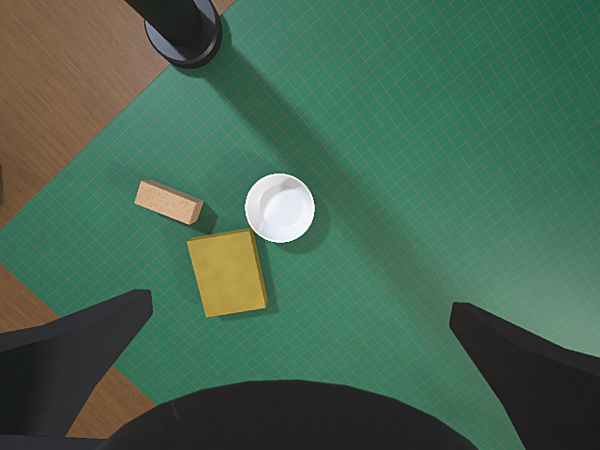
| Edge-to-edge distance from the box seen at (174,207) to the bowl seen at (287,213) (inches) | 2.6 |
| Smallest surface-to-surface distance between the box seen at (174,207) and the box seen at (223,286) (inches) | 0.9 |
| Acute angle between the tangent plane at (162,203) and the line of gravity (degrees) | 90 |
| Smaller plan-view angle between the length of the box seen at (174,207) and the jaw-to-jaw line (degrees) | 21 |
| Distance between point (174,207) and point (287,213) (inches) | 5.9 |
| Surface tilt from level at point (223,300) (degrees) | 0 |
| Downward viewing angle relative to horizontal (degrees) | 79 |
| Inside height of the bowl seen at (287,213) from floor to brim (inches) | 1.0 |
